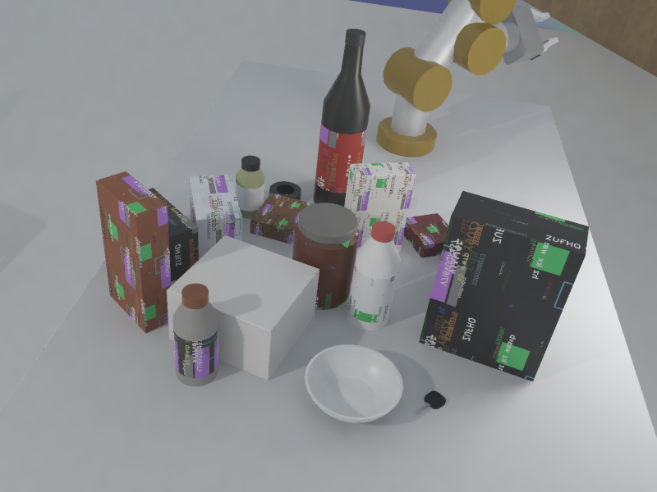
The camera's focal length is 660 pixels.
Give me the range from the camera to the jar near <328, 249>.
34.2 inches.
What's the spatial distance between the bottle near <374, 279> and the jar near <328, 249>?
2.8 inches.
Camera-to-surface at <517, 112> range?
61.6 inches.
Could you work out the distance between the box near <426, 234> and the surface at <325, 266>?
9.9 inches.
Work out how far the surface at <383, 367> is from the surface at <272, 362>.
5.5 inches.
From this vantage point, how far off is the bottle near <374, 279>?
33.8 inches.
Please report the distance between the lens and the box near <426, 234>.
42.1 inches.
i need the depth for the surface at <272, 362>
32.1 inches.
